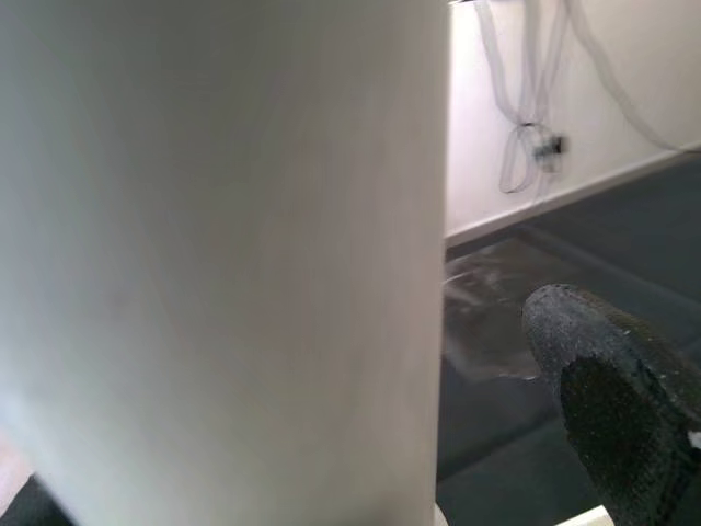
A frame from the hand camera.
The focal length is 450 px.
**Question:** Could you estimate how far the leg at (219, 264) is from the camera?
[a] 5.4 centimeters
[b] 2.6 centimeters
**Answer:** [a]

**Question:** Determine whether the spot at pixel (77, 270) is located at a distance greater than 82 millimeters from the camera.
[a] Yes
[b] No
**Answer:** [b]

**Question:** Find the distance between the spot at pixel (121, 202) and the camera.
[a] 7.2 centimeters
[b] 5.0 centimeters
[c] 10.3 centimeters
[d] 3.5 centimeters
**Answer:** [b]

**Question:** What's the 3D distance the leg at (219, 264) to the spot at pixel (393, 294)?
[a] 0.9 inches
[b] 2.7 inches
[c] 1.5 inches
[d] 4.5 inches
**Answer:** [a]

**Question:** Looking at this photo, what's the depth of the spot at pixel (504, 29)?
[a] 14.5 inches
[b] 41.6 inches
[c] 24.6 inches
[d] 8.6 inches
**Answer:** [c]

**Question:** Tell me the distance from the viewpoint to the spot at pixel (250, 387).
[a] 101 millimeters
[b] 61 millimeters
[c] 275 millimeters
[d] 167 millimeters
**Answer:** [b]

